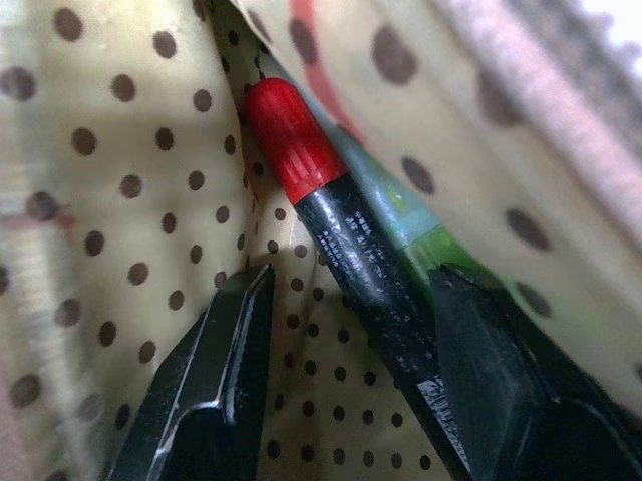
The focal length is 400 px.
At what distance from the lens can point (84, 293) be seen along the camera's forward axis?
6.3cm

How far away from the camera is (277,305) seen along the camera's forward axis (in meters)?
0.109

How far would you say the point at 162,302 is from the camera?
0.073 metres

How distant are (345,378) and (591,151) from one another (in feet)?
0.284

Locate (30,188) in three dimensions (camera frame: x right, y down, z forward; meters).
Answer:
(-0.041, -0.007, 0.057)

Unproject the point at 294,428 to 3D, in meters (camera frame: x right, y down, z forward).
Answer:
(-0.006, 0.050, 0.105)

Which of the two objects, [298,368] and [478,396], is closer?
[478,396]

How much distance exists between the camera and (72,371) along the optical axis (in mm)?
61

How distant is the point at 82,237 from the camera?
0.206 ft

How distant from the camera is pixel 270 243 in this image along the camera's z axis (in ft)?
0.360

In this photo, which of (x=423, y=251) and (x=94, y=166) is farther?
(x=423, y=251)

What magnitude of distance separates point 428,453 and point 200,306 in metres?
0.080

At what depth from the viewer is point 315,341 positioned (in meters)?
0.113

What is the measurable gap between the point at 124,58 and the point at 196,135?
0.018 m

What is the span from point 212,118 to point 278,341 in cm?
6.0

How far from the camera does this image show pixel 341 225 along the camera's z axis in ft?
0.333

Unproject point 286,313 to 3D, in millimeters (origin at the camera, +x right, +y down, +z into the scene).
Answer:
(-8, 20, 110)

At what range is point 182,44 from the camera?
0.076 metres

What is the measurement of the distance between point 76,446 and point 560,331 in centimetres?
7.9

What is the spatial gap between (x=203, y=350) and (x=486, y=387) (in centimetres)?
5.0
